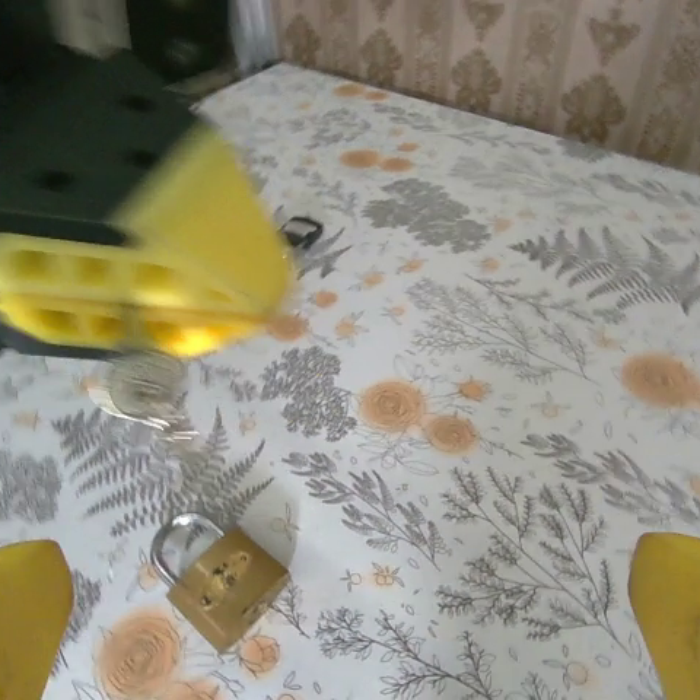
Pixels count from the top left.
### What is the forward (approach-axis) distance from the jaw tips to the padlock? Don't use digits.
Thirteen centimetres.

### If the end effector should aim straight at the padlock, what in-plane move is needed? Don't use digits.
Left six centimetres; down fifteen centimetres.

